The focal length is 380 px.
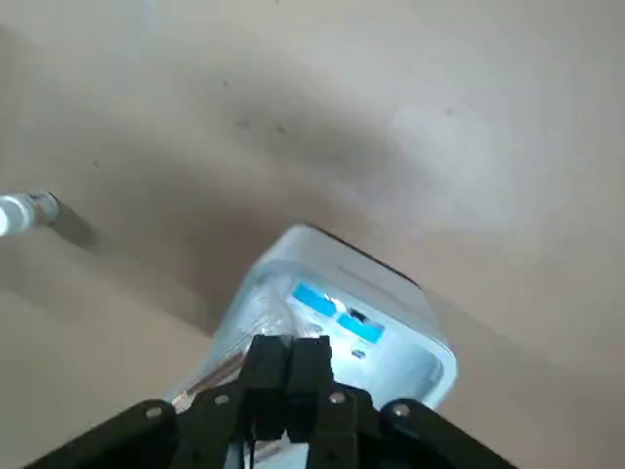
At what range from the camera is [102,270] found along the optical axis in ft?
1.27

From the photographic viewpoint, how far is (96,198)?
1.201ft

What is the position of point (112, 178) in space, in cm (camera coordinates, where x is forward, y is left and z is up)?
(35.8, 19.3, 5.8)

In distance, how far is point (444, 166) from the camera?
0.32 metres

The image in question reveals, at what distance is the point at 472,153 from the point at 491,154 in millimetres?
16

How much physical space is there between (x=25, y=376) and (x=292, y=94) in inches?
17.49

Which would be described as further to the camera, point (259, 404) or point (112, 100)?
point (112, 100)

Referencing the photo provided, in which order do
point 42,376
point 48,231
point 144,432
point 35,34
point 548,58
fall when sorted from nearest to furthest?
point 144,432, point 548,58, point 35,34, point 48,231, point 42,376

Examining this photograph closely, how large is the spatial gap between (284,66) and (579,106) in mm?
236

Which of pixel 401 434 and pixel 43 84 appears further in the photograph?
pixel 43 84

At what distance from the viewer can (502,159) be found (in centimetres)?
31.1

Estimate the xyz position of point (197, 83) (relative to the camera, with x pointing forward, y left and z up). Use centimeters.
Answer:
(32.4, 10.2, 13.4)

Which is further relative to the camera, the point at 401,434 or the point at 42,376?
the point at 42,376

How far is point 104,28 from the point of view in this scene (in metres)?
0.32

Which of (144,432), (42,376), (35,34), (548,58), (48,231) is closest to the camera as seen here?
(144,432)

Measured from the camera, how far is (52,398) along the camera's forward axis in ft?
1.45

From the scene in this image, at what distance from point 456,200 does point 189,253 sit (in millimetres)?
253

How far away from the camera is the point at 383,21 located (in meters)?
0.29

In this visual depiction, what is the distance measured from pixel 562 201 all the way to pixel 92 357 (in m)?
0.50

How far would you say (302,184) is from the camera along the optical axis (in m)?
0.34

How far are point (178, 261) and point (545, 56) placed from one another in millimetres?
362

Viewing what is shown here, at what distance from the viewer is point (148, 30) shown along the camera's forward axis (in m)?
0.32

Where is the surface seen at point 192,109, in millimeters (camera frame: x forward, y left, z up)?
(331, 108, 113)
